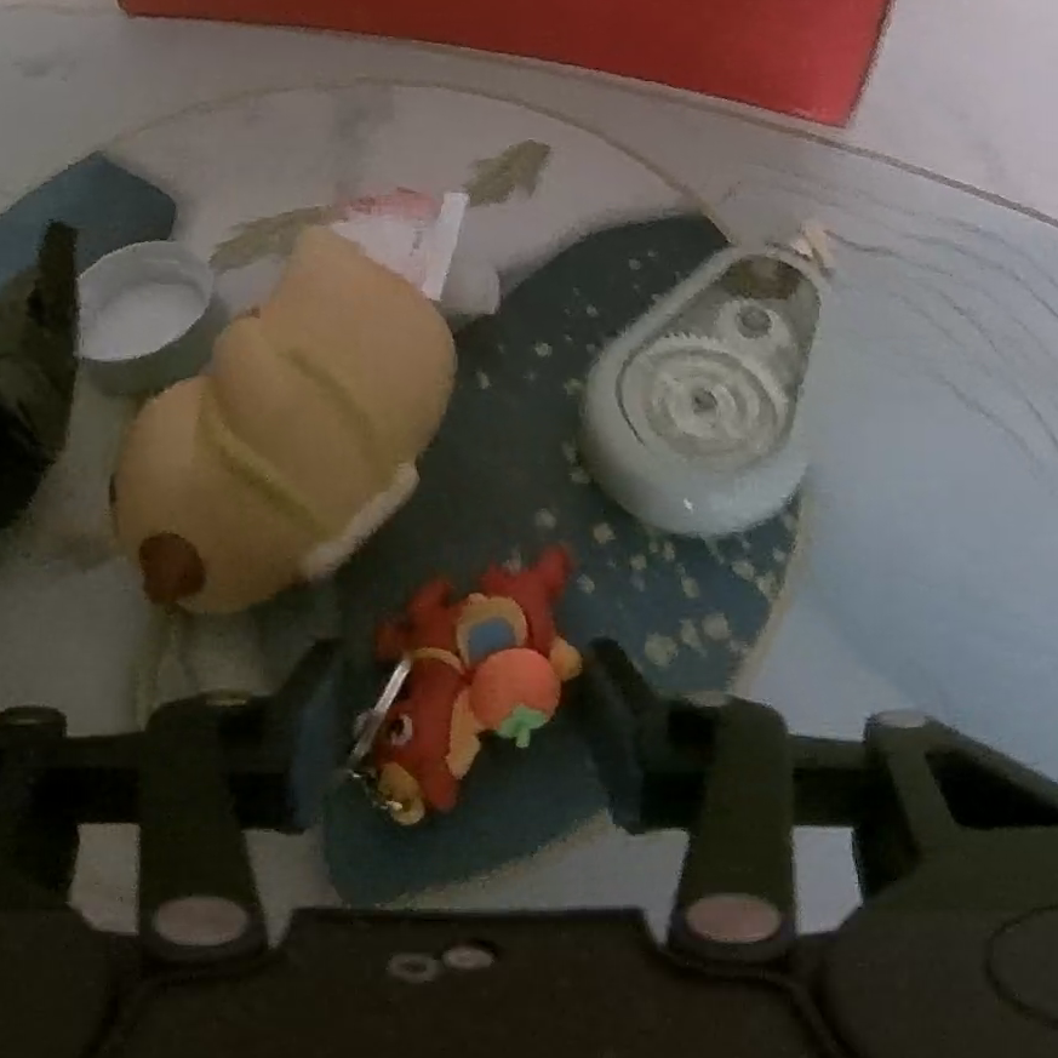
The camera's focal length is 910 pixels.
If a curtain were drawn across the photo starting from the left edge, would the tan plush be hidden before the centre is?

Yes.

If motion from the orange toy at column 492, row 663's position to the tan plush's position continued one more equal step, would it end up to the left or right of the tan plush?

Left.

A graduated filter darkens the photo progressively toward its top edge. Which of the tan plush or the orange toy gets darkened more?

The tan plush.

